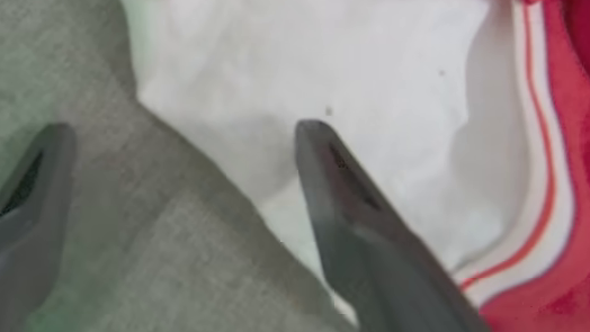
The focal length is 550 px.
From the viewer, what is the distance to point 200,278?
0.384ft

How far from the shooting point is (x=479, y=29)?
0.156 metres

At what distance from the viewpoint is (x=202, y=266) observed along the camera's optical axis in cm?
11.7

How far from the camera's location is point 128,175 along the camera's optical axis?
0.105m

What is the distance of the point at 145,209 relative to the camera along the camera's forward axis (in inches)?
4.25

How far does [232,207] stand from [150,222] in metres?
0.019

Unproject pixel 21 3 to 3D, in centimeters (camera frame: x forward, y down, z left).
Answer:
(8.9, -2.8, 4.8)

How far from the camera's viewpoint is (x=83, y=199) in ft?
0.329

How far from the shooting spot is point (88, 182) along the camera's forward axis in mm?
100

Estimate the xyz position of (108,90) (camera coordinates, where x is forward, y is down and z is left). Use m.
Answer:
(0.100, -0.014, 0.035)

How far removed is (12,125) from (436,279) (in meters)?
0.070

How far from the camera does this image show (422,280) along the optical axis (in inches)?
3.03

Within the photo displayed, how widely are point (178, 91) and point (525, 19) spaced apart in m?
0.110

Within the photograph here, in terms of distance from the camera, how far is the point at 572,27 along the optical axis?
18.6cm

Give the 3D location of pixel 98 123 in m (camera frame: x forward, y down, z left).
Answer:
(0.100, -0.008, 0.037)

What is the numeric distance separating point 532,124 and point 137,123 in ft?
0.367
